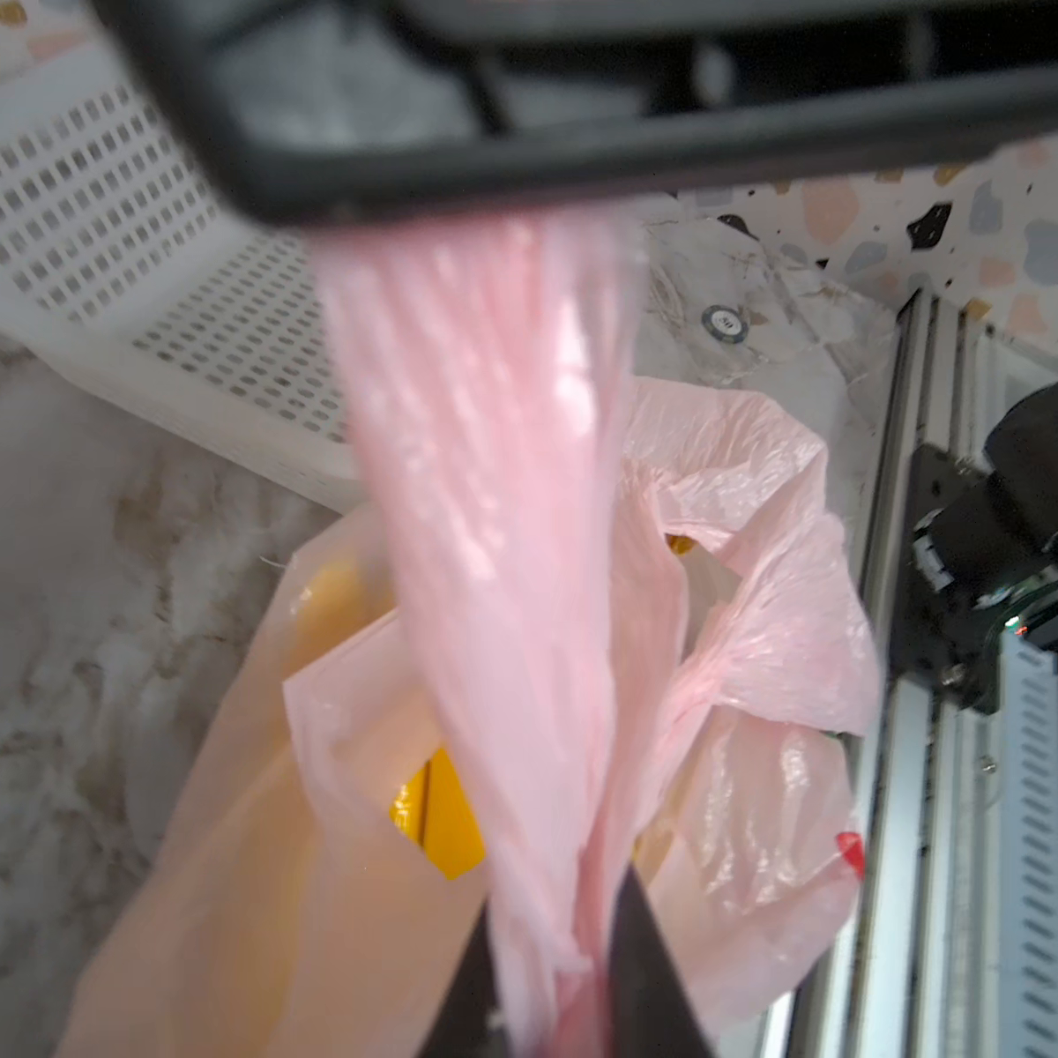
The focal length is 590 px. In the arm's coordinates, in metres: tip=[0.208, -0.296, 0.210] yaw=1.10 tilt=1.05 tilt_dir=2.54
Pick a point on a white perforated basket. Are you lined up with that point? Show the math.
White perforated basket: at (35, 204)
Going straight down, the gripper lands at: (469, 930)
Gap right in the image ~ -0.249 m
Gap up in the image ~ 0.293 m
Image right, in the arm's axes = (cos(yaw), sin(yaw)) = (cos(1.10), sin(1.10)) = (0.454, 0.891)
Image up, in the arm's axes = (-sin(yaw), cos(yaw)) = (-0.891, 0.454)
Move = gap right * image right + gap up * image up = -0.249 * (0.454, 0.891) + 0.293 * (-0.891, 0.454) = (-0.374, -0.089) m
Target = tip + move = (0.208, -0.296) + (-0.374, -0.089) = (-0.166, -0.385) m
Length of the move = sqrt((-0.374)**2 + (-0.089)**2) = 0.384 m
Lined up (within 0.02 m)? 0.384 >= 0.02, so no
